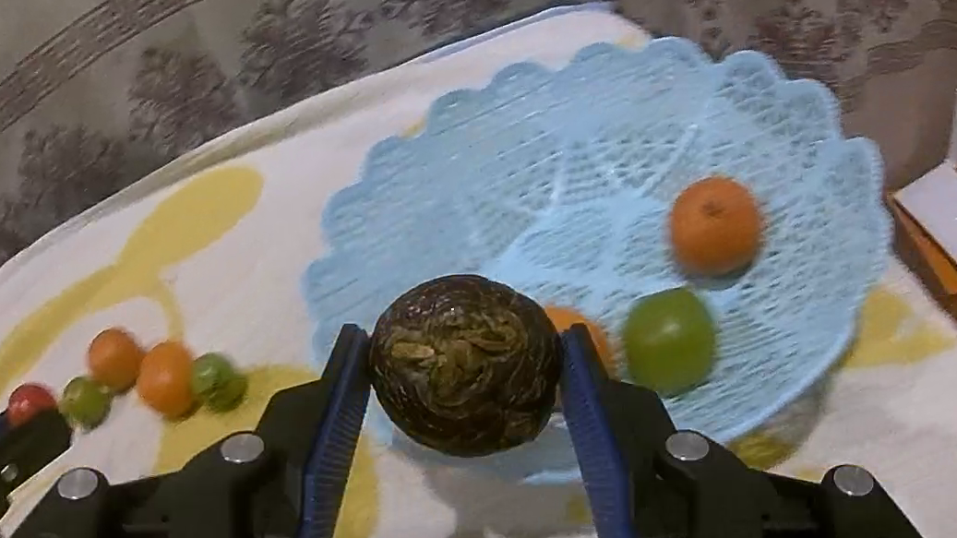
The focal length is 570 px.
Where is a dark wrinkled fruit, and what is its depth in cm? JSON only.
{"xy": [463, 353], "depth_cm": 10.8}
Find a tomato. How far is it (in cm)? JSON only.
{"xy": [28, 400], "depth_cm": 16.7}
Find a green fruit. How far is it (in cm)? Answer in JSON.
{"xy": [668, 337], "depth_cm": 16.7}
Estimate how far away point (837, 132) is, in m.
0.177
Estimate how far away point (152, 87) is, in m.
0.531
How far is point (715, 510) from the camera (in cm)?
6.0
